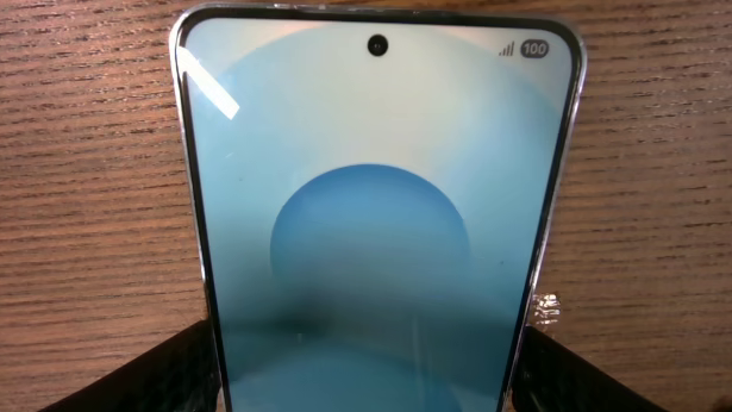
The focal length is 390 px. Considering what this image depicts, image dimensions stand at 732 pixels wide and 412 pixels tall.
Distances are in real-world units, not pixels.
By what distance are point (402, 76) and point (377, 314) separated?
49 millimetres

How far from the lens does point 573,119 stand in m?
0.076

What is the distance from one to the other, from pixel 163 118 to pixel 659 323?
0.128 m

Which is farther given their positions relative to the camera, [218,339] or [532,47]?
[218,339]

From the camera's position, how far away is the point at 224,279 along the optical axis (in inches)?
3.17

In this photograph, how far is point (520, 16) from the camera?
2.75 inches

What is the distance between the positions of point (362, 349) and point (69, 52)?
8.4cm

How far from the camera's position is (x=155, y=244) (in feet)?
0.291

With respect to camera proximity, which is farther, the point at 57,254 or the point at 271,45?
the point at 57,254

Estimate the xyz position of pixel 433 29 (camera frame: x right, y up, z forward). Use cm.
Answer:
(1.1, 2.9, 6.4)

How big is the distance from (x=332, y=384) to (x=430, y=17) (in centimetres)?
8.0

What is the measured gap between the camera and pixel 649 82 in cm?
7.6

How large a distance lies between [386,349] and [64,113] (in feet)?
0.274

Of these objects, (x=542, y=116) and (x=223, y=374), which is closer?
(x=542, y=116)

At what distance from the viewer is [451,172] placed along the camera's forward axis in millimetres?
72

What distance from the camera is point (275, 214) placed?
2.96 inches

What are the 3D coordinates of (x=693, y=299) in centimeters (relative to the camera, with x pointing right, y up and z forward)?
(8.2, -2.3, 9.5)

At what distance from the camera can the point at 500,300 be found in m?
0.082

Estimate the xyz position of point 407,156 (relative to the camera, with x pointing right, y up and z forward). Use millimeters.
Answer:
(8, 9, 71)

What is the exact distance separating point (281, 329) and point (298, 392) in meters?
0.019

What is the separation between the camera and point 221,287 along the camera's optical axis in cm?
8.1
